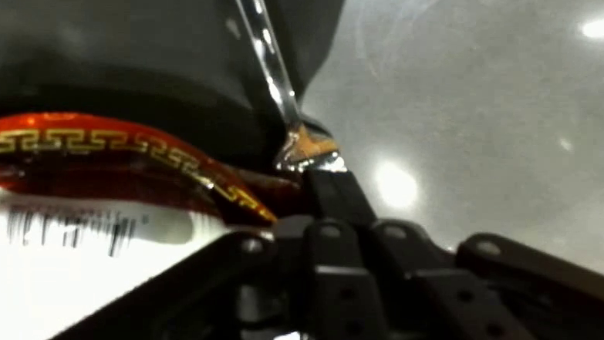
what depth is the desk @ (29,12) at 14.6 centimetres
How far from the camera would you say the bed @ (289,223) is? I don't see a bed.
